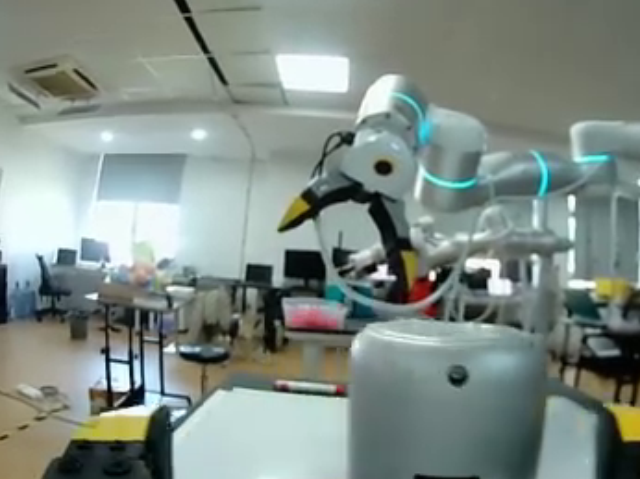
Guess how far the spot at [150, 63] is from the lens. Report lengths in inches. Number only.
120
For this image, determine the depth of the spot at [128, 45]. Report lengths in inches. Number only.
105
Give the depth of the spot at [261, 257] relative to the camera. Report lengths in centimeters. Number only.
504
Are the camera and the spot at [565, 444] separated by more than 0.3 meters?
Yes
